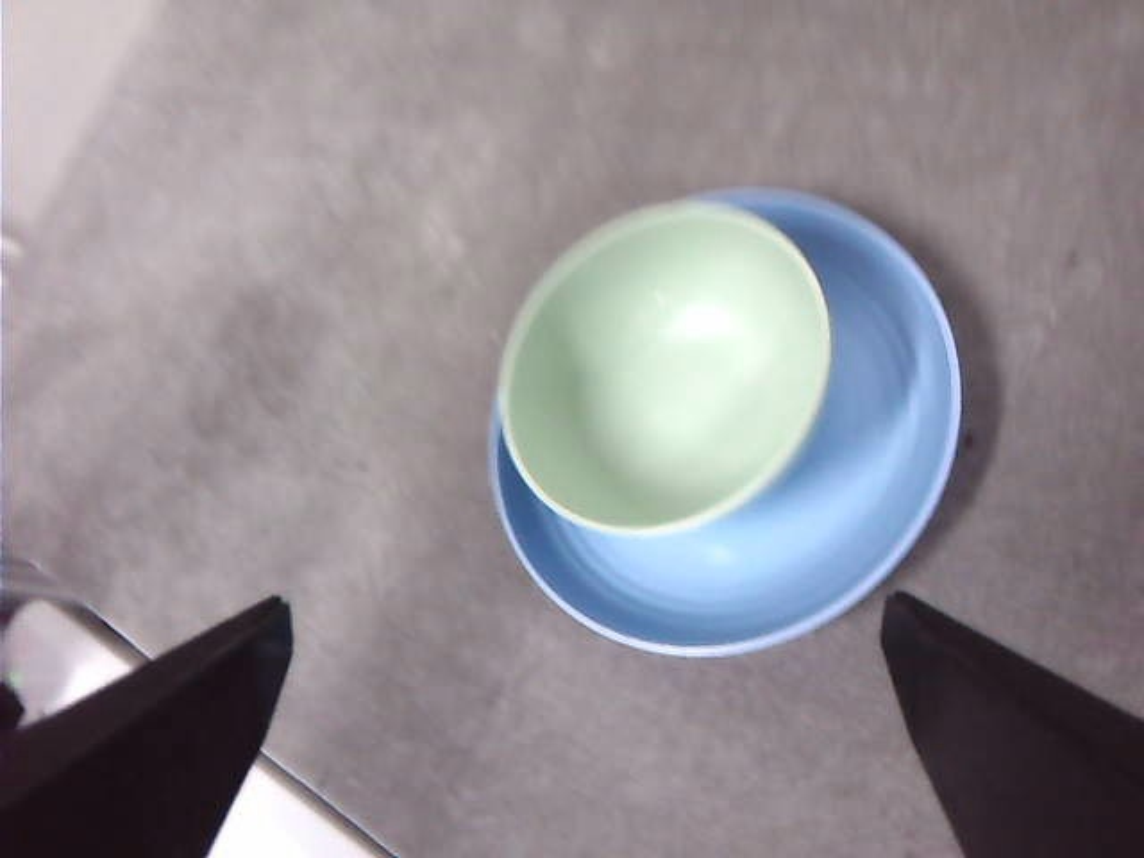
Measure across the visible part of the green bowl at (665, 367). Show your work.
True size ≈ 13.3 cm
Edges: (501, 367), (828, 367)
Apparent size = 828 - 501 = 327 px
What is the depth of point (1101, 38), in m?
0.328
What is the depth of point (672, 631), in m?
0.315
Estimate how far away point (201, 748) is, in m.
0.099
